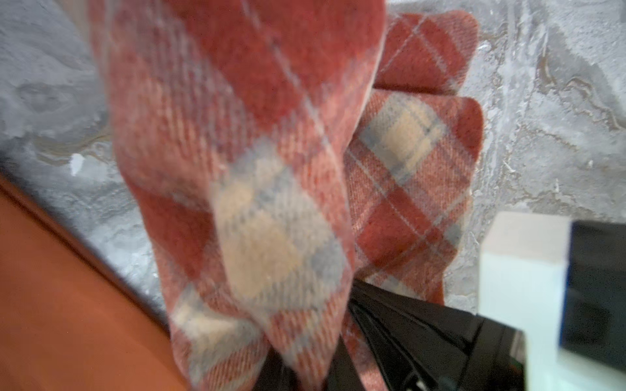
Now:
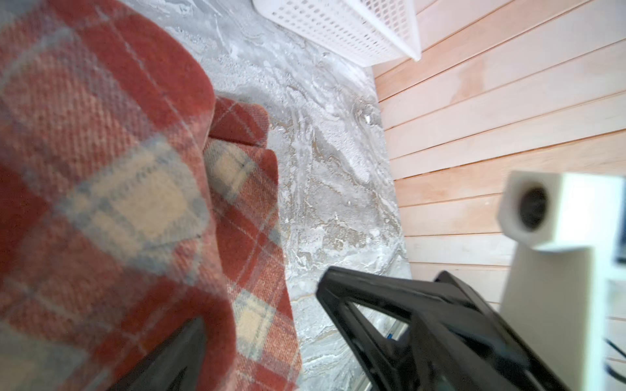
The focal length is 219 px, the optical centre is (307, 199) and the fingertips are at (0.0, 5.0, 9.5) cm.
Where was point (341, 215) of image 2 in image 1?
[568, 185]
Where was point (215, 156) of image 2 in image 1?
[391, 118]
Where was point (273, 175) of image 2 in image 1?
[473, 145]
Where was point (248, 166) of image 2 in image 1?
[435, 131]
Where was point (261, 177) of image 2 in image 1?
[452, 148]
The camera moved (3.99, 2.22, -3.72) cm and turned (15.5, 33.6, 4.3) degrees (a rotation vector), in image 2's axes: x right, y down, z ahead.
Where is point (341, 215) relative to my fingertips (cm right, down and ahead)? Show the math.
In image 1: (568, 185)
Lens distortion: small
Corrected for the turn = (568, 185) rotated by (-15.5, -33.6, -4.3) degrees = (373, 232)
Parallax in x = 373 - 341 = 32 px
Pixels from centre = 373 - 307 = 66 px
Depth = (focal length * move right - pixels from centre * move ahead) / parallax = (219 * 3.99 - 66 * (-3.72)) / 32 = (873.81 - (-245.52)) / 32 = 1119.33 / 32 = 35.0 cm
Right of the camera = (x - centre x) * depth / focal length = (341 - 307) * 35.0 / 219 = 5.4 cm
Down from the camera = (y - centre y) * depth / focal length = (215 - 199) * 35.0 / 219 = 2.6 cm
From the fingertips = (right, down, depth) - fingertips = (5.4, 2.6, 35.0) - (0.0, 5.0, 9.5) = (5.4, -2.4, 25.5) cm
Would closing now pinch that exact spot? no
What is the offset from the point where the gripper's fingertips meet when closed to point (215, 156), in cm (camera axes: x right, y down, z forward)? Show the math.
In image 1: (391, 118)
Lens distortion: small
Corrected for the turn = (391, 118) rotated by (-15.5, -33.6, -4.3) degrees = (253, 183)
Parallax in x = 253 - 215 = 38 px
Pixels from centre = 253 - 307 = -54 px
Depth = (focal length * move right - pixels from centre * move ahead) / parallax = (219 * 3.99 - (-54) * (-3.72)) / 38 = (873.81 - 200.88) / 38 = 672.93 / 38 = 17.7 cm
Right of the camera: about -7.5 cm
Down from the camera: about -3.2 cm
From the fingertips = (right, down, depth) - fingertips = (-7.5, -3.2, 17.7) - (0.0, 5.0, 9.5) = (-7.5, -8.2, 8.2) cm
Would closing now pinch that exact spot? no
